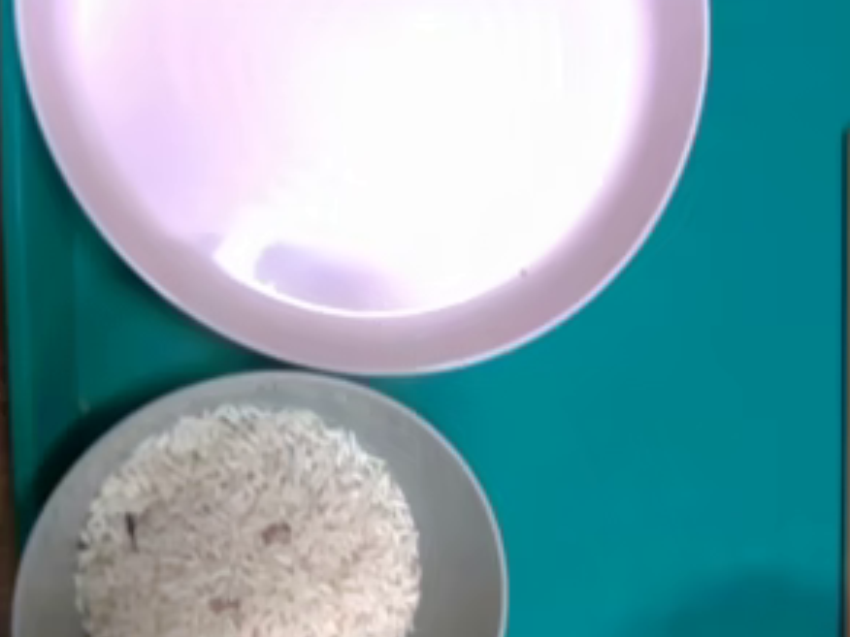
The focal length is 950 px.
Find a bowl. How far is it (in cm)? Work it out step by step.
Position in the image: (365, 50)
Endpoints: (39, 117), (697, 117)
Size in pixels = 697 - 39 = 658 px
Physical size ~ 17.9 cm
Depth = focal length * physical size / size in pixels = 950 * 17.9 / 658 = 25.8 cm
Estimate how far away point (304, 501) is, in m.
0.261
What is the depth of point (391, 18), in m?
0.265
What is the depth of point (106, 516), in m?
0.251
